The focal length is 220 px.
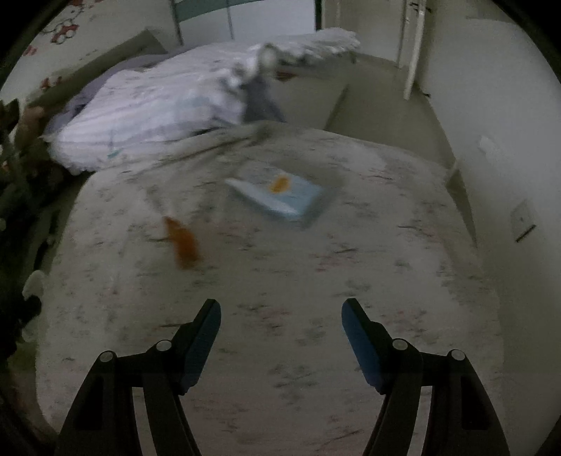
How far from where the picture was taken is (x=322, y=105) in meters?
1.008

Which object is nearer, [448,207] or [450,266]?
[450,266]

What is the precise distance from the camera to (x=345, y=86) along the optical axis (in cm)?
128.9

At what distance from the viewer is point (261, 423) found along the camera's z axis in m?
0.152

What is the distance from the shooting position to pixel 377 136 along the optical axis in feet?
3.286

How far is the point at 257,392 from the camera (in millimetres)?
168

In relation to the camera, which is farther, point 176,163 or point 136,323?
point 176,163

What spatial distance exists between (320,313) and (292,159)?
225 millimetres

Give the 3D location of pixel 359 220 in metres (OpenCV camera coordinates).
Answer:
(0.096, -0.033, 0.256)

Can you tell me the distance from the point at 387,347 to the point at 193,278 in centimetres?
21.0

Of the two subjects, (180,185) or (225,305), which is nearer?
(225,305)

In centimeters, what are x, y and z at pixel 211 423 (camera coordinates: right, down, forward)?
(-6.8, 17.1, 14.9)

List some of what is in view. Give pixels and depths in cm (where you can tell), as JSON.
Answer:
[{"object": "light blue flat packet", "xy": [281, 196], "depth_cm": 24.0}, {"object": "orange wrapper", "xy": [182, 242], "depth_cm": 23.1}, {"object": "white wall", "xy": [508, 158]}, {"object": "patterned bedsheet", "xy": [281, 298], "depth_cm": 21.5}, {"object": "folded white striped duvet", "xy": [147, 112], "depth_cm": 30.0}]

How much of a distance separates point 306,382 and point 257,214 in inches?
7.83

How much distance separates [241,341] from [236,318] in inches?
0.95

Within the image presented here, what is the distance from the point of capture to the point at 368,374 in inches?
2.72

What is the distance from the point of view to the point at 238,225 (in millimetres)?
261

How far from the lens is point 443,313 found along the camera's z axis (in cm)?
18.8
